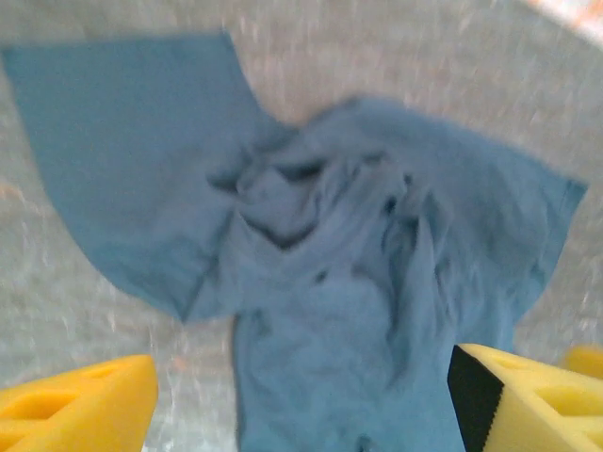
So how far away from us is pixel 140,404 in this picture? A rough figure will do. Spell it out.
Eighty-seven millimetres

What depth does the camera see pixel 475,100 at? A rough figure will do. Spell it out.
Four hundred eleven millimetres

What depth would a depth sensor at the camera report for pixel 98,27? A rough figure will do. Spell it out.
Three hundred three millimetres

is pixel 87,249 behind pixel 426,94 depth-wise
No

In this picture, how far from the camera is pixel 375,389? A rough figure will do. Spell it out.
Three hundred twenty-eight millimetres

